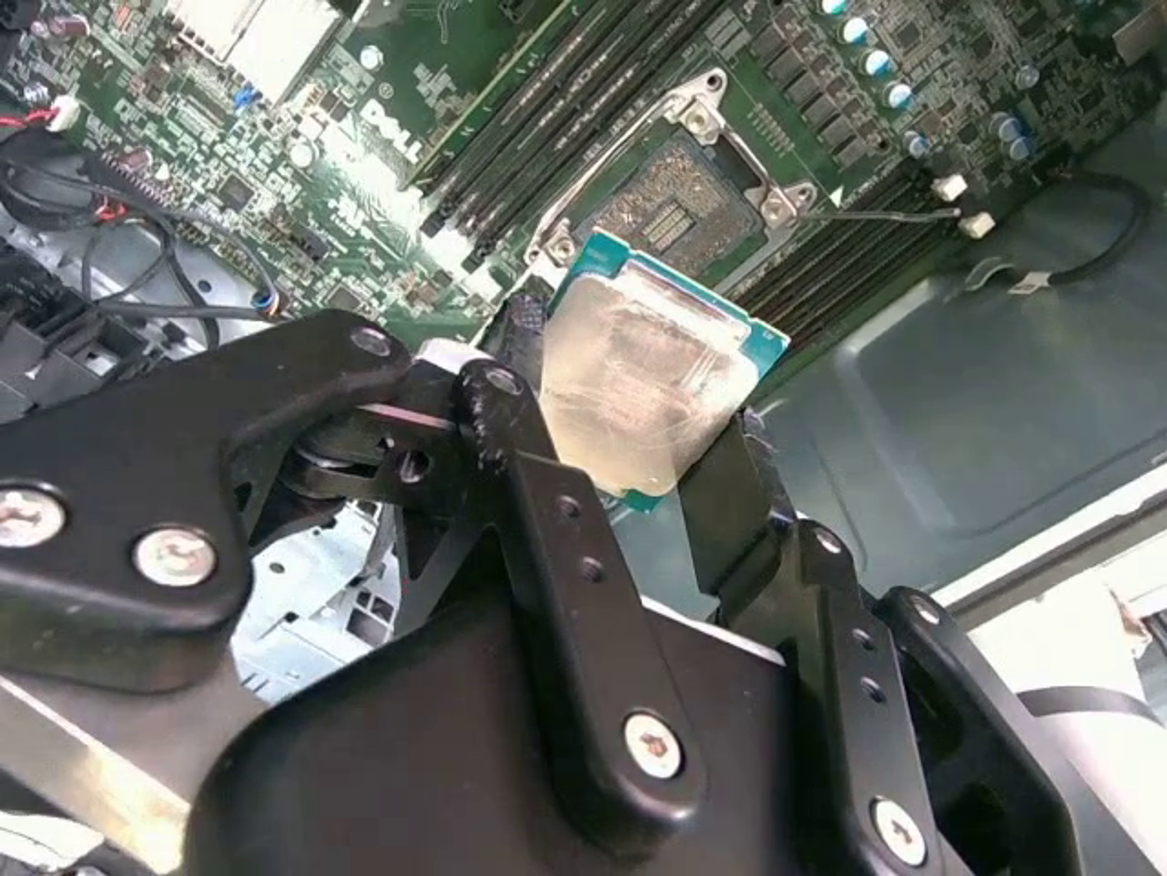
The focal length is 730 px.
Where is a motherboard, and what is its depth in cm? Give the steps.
Location: (403, 150)
Edges: (123, 174), (1047, 174)
Size in pixels = 1047 - 123 = 924 px
True size: about 36.0 cm
Depth = focal length * true size / size in pixels = 730 * 36.0 / 924 = 28.4 cm
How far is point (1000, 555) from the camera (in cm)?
18.8
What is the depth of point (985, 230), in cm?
27.0
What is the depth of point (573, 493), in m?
0.089
